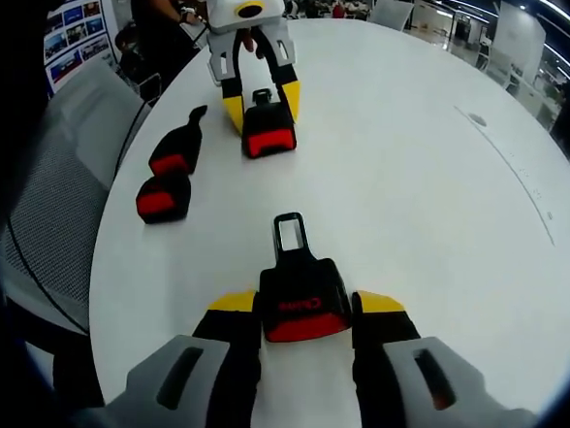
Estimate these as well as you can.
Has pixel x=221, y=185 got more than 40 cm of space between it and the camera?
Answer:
No.
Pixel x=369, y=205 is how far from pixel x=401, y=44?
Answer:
85.0 cm.
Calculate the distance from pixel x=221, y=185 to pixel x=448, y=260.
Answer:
21.4 cm.
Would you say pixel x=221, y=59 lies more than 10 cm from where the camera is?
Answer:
Yes.
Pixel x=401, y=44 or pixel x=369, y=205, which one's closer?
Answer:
Pixel x=369, y=205.
